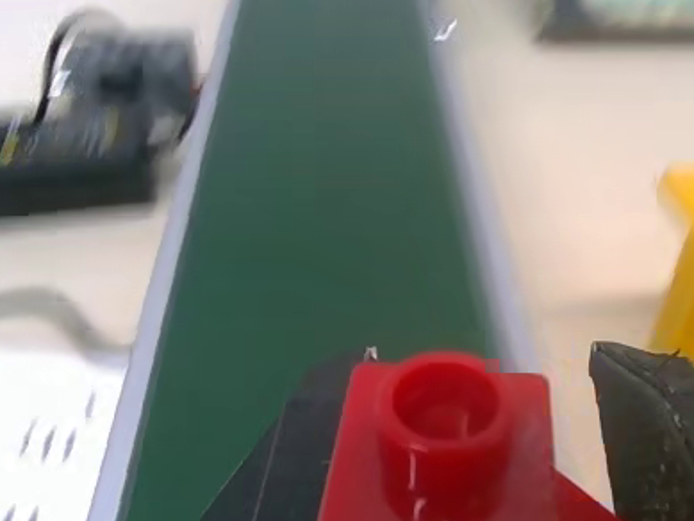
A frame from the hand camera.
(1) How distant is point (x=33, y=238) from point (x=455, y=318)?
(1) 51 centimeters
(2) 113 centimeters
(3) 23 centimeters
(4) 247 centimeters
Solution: 3
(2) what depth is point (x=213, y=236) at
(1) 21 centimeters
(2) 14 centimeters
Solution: 1
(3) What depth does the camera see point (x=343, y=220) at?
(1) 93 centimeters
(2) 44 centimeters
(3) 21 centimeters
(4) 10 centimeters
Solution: 3
